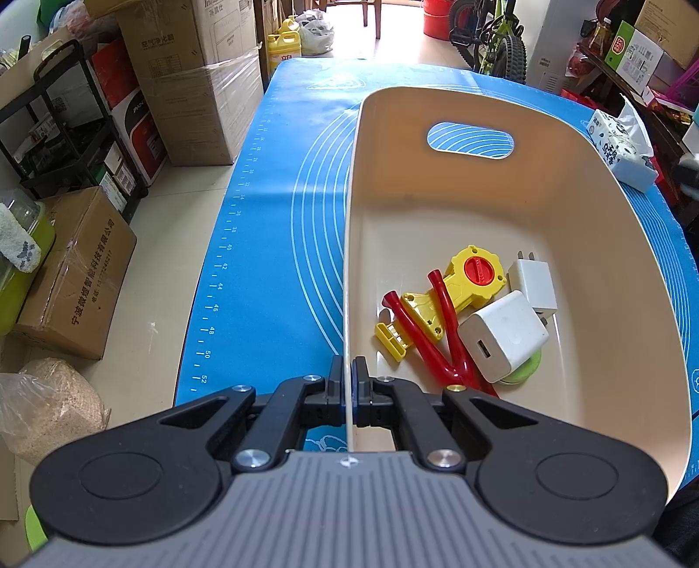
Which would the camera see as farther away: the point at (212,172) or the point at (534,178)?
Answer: the point at (212,172)
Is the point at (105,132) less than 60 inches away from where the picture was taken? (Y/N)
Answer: Y
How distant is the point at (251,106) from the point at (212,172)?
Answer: about 11 inches
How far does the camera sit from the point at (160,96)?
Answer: about 28 inches
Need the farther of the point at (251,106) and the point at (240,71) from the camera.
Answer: the point at (251,106)
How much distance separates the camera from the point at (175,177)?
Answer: about 37 inches
